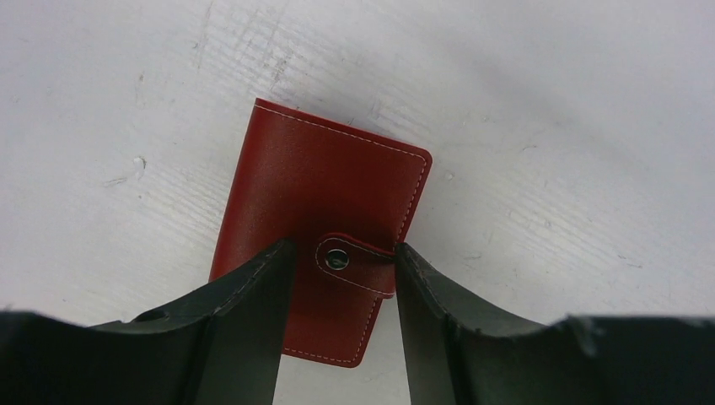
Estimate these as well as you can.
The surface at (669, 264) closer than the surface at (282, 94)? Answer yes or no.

no

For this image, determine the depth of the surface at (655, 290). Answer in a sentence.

The depth of the surface at (655, 290) is 189 mm.

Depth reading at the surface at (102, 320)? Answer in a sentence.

The camera depth at the surface at (102, 320) is 176 mm.

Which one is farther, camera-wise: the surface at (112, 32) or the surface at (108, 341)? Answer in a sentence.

Between the surface at (112, 32) and the surface at (108, 341), the one lying at greater depth is the surface at (112, 32).

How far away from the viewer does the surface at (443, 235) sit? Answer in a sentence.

The distance from the camera to the surface at (443, 235) is 174 mm.

